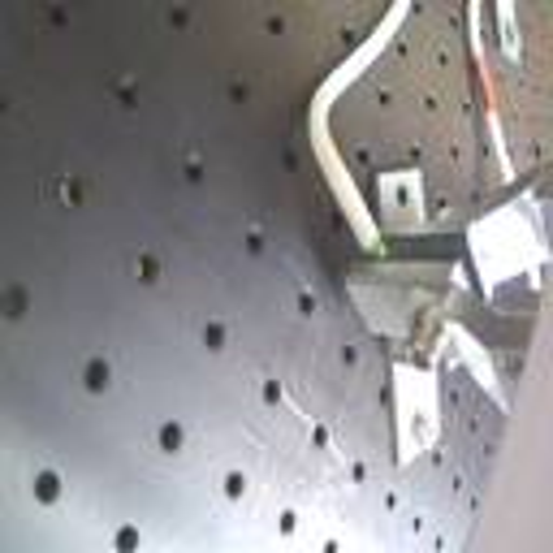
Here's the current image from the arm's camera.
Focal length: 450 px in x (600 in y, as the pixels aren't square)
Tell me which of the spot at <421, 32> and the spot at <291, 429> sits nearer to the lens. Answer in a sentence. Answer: It looks like the spot at <291, 429> is nearer.
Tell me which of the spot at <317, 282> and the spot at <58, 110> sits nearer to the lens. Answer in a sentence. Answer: It looks like the spot at <58, 110> is nearer.
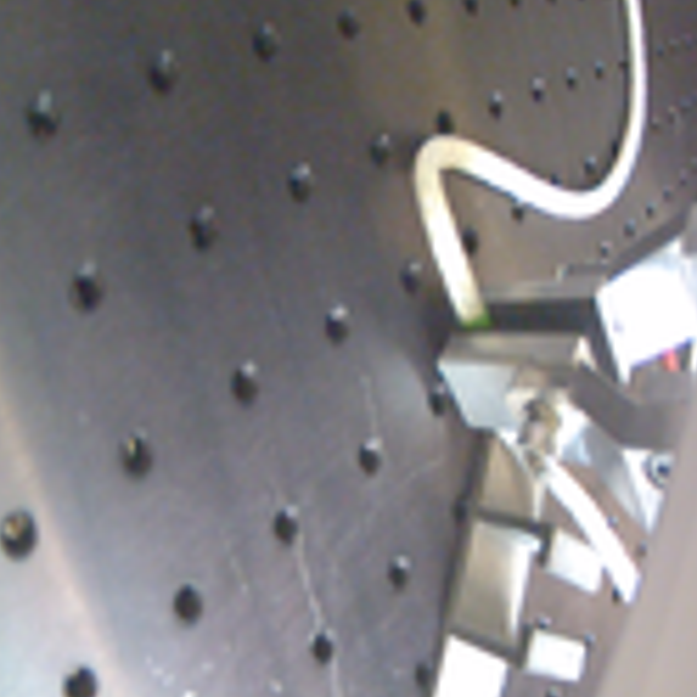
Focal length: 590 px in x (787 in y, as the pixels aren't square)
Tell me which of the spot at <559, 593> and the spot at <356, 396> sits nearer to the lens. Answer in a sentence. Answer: It looks like the spot at <356, 396> is nearer.
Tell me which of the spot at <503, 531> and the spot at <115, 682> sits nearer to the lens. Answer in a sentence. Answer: It looks like the spot at <115, 682> is nearer.
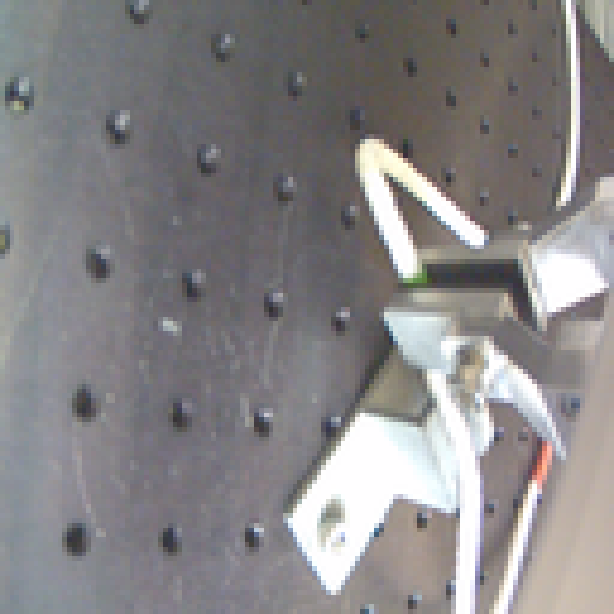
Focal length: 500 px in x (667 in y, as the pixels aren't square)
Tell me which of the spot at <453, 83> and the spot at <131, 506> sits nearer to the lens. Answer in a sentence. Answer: It looks like the spot at <131, 506> is nearer.
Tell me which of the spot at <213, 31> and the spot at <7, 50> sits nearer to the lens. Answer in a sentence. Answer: It looks like the spot at <7, 50> is nearer.
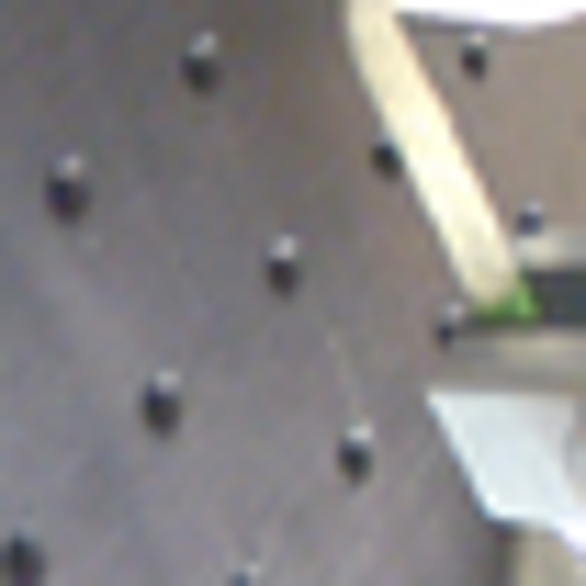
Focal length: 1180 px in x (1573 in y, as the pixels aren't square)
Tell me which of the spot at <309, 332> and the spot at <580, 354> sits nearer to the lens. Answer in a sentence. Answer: It looks like the spot at <580, 354> is nearer.
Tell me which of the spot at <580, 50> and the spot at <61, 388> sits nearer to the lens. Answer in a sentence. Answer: It looks like the spot at <61, 388> is nearer.
